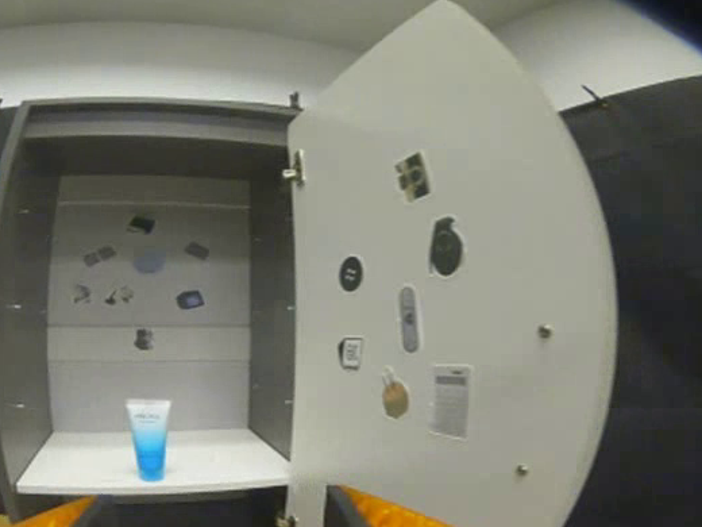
<question>Estimate the distance from the camera to the point at (215, 265). A rough figure will do. Say it as you would aloud.</question>
<answer>thirty-four inches</answer>
<question>From this vantage point, how far off is the point at (180, 311)? A rough figure will do. Say it as you would aloud.</question>
<answer>thirty-one inches</answer>
<question>Camera-to-point at (153, 216) range? A rough figure will do. Say it as you would aloud.</question>
<answer>thirty-two inches</answer>
<question>please estimate depth for the point at (154, 331)
A rough figure will do. Say it as you would aloud.</question>
<answer>thirty inches</answer>
<question>distance the point at (180, 311) and the point at (153, 216)
A rough figure will do. Say it as you would aloud.</question>
<answer>nine inches</answer>
<question>Estimate the camera's range to the point at (138, 208). A rough figure will do. Say it as you would aloud.</question>
<answer>thirty-one inches</answer>
<question>distance from camera to the point at (169, 199)? A rough figure will do. Say it as you would aloud.</question>
<answer>thirty-three inches</answer>
